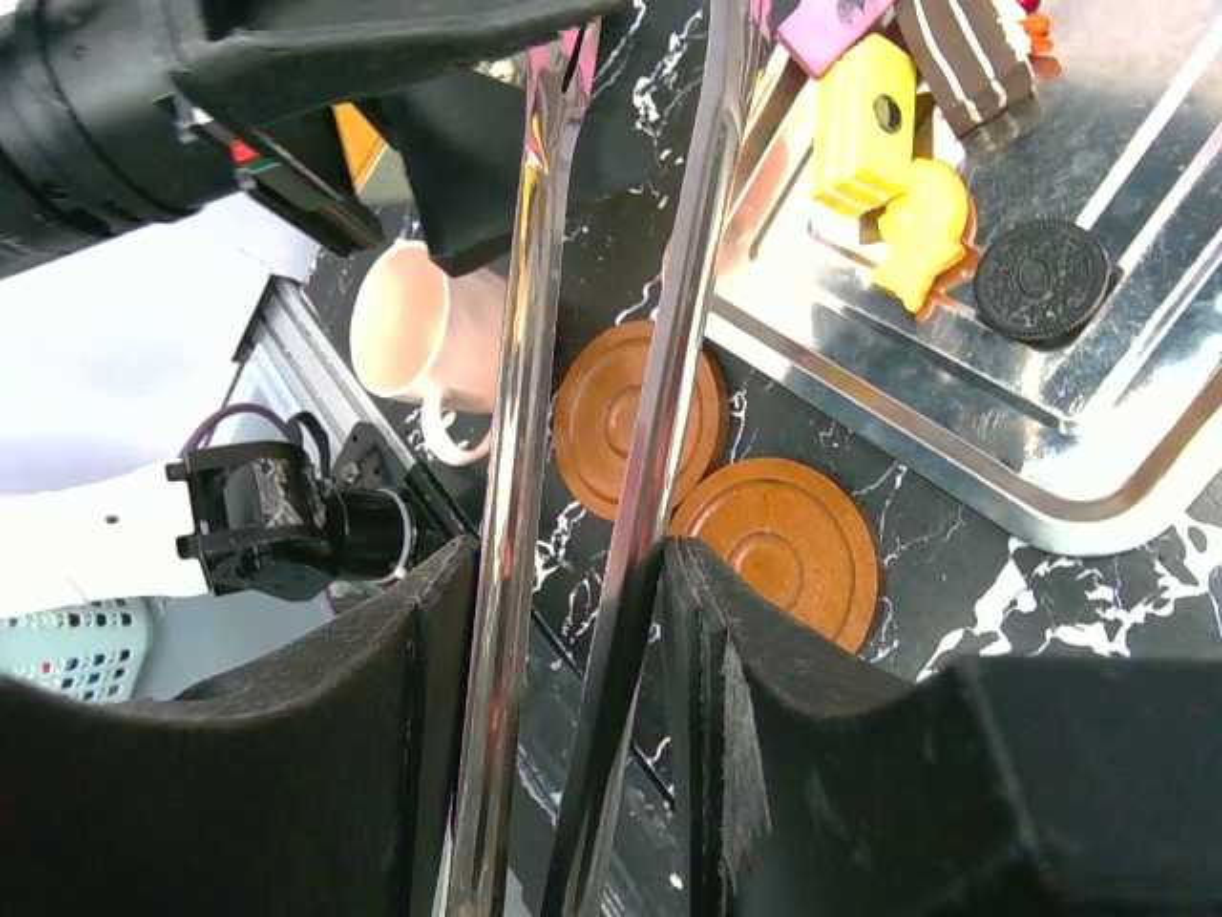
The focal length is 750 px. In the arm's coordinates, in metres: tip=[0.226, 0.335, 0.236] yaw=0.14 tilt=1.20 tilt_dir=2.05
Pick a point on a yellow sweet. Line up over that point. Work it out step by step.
Yellow sweet: at (923, 224)
Going straight down, the gripper lands at: (571, 550)
Gap right in the picture ≈ 0.023 m
Gap up in the picture ≈ 0.146 m
Picture right, in the arm's axes = (cos(yaw), sin(yaw)) = (cos(0.14), sin(0.14)) = (0.990, 0.140)
Picture up, in the arm's axes = (-sin(yaw), cos(yaw)) = (-0.140, 0.990)
Move = gap right × picture right + gap up × picture up = 0.023 × (0.990, 0.140) + 0.146 × (-0.140, 0.990) = (0.002, 0.148) m
New position = tip + move = (0.226, 0.335) + (0.002, 0.148) = (0.228, 0.483) m
Distance to move = √(0.002² + 0.148²) = 0.148 m
Lined up before the move (within 0.02 m)? 0.148 ≥ 0.02, so no
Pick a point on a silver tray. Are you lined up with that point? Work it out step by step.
Silver tray: at (1079, 444)
Going straight down, the gripper lands at: (571, 550)
Gap right in the picture ≈ 0.066 m
Gap up in the picture ≈ 0.049 m
Picture right, in the arm's axes = (cos(yaw), sin(yaw)) = (cos(0.14), sin(0.14)) = (0.990, 0.140)
Picture up, in the arm's axes = (-sin(yaw), cos(yaw)) = (-0.140, 0.990)
Move = gap right × picture right + gap up × picture up = 0.066 × (0.990, 0.140) + 0.049 × (-0.140, 0.990) = (0.058, 0.058) m
New position = tip + move = (0.226, 0.335) + (0.058, 0.058) = (0.284, 0.393) m
Distance to move = √(0.058² + 0.058²) = 0.082 m
Lined up (within 0.02 m)? 0.082 ≥ 0.02, so no
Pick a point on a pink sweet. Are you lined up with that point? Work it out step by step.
Pink sweet: at (812, 46)
Going straight down, the gripper lands at: (571, 550)
Gap right in the picture ≈ -0.009 m, after correcting for the viewing angle (in raw pixels, the point is right of the landing spot)
Gap up in the picture ≈ 0.231 m
Picture right, in the arm's axes = (cos(yaw), sin(yaw)) = (cos(0.14), sin(0.14)) = (0.990, 0.140)
Picture up, in the arm's axes = (-sin(yaw), cos(yaw)) = (-0.140, 0.990)
Move = gap right × picture right + gap up × picture up = -0.009 × (0.990, 0.140) + 0.231 × (-0.140, 0.990) = (-0.041, 0.227) m
New position = tip + move = (0.226, 0.335) + (-0.041, 0.227) = (0.185, 0.562) m
Distance to move = √((-0.041)² + 0.227²) = 0.231 m
Lined up (within 0.02 m)? 0.231 ≥ 0.02, so no
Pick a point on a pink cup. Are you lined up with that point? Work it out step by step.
Pink cup: at (413, 348)
Going straight down, the gripper lands at: (571, 550)
Gap right in the picture ≈ -0.249 m
Gap up in the picture ≈ 0.139 m
Picture right, in the arm's axes = (cos(yaw), sin(yaw)) = (cos(0.14), sin(0.14)) = (0.990, 0.140)
Picture up, in the arm's axes = (-sin(yaw), cos(yaw)) = (-0.140, 0.990)
Move = gap right × picture right + gap up × picture up = -0.249 × (0.990, 0.140) + 0.139 × (-0.140, 0.990) = (-0.266, 0.103) m
New position = tip + move = (0.226, 0.335) + (-0.266, 0.103) = (-0.040, 0.438) m
Distance to move = √((-0.266)² + 0.103²) = 0.285 m
Lined up (within 0.02 m)? 0.285 ≥ 0.02, so no
